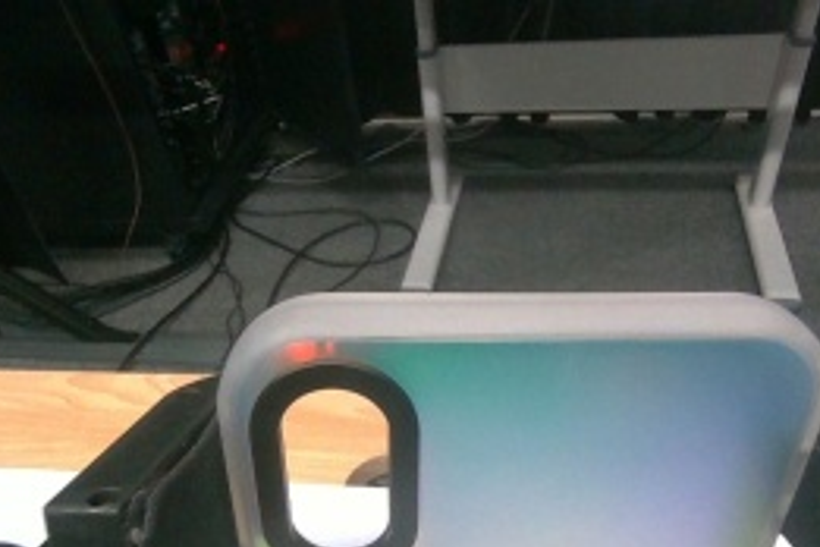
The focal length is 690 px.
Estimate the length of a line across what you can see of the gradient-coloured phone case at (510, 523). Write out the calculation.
True size ≈ 6.5 cm
Edges: (240, 523), (780, 523)
Size in the image = 780 - 240 = 540 px
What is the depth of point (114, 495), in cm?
6.6
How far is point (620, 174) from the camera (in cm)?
180.2
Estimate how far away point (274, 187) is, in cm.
189.3
